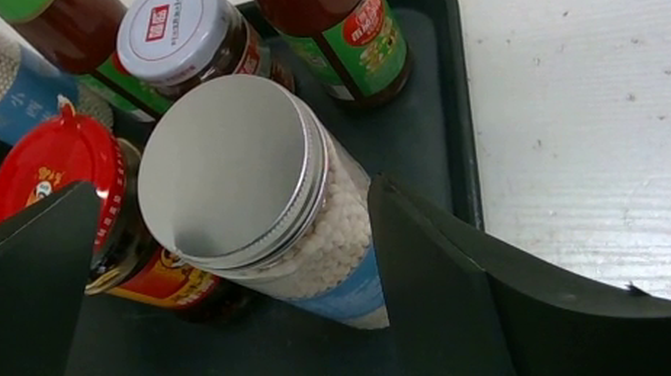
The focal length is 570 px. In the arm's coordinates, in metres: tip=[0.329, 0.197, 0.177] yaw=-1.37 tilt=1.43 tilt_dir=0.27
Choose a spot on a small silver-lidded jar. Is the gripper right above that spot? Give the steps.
Small silver-lidded jar: at (250, 192)
Going straight down, the gripper lands at: (245, 200)
Offset right in the image ≈ 0.002 m
Offset up in the image ≈ 0.002 m
Image right, in the arm's axes = (cos(yaw), sin(yaw)) = (cos(-1.37), sin(-1.37)) = (0.199, -0.980)
Image up, in the arm's axes = (-sin(yaw), cos(yaw)) = (0.980, 0.199)
Move = offset right × image right + offset up × image up = 0.002 × (0.199, -0.980) + 0.002 × (0.980, 0.199) = (0.002, -0.002) m
Goal = tip + move = (0.329, 0.197) + (0.002, -0.002) = (0.331, 0.195) m
Distance to move = √(0.002² + (-0.002)²) = 0.003 m
Lined up (within 0.02 m)? 0.003 < 0.02, so yes
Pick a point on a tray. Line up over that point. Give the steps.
Tray: at (282, 369)
Going straight down, the gripper lands at: (245, 200)
Offset right in the image ≈ -0.062 m, after correcting for the viewing angle (in raw pixels, the point is right of the landing spot)
Offset up in the image ≈ -0.023 m
Image right, in the arm's axes = (cos(yaw), sin(yaw)) = (cos(-1.37), sin(-1.37)) = (0.199, -0.980)
Image up, in the arm's axes = (-sin(yaw), cos(yaw)) = (0.980, 0.199)
Move = offset right × image right + offset up × image up = -0.062 × (0.199, -0.980) + (-0.023) × (0.980, 0.199) = (-0.035, 0.056) m
Goal = tip + move = (0.329, 0.197) + (-0.035, 0.056) = (0.294, 0.253) m
Distance to move = √((-0.035)² + 0.056²) = 0.066 m
Already lined up (within 0.02 m)? 0.066 ≥ 0.02, so no
